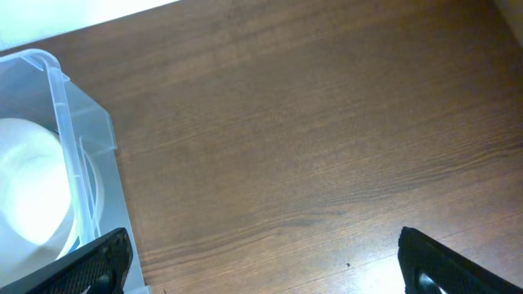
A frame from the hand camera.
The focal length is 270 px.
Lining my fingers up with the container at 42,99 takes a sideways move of 284 mm left.
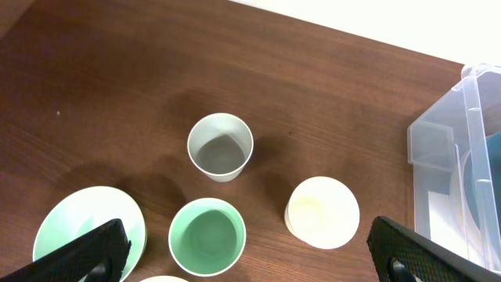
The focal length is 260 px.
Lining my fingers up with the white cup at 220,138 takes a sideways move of 44 mm left.
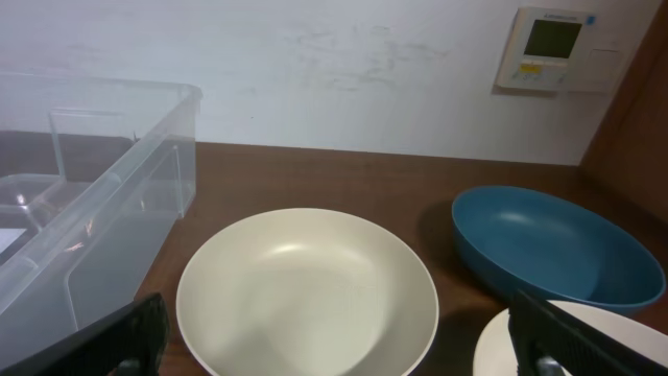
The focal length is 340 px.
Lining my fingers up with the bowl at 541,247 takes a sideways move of 261 mm right.
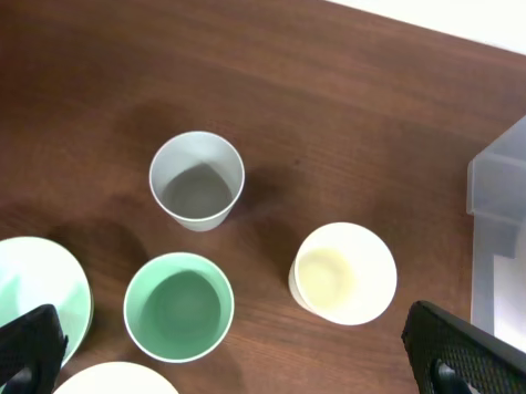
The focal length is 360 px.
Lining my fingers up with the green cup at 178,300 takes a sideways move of 55 mm left.
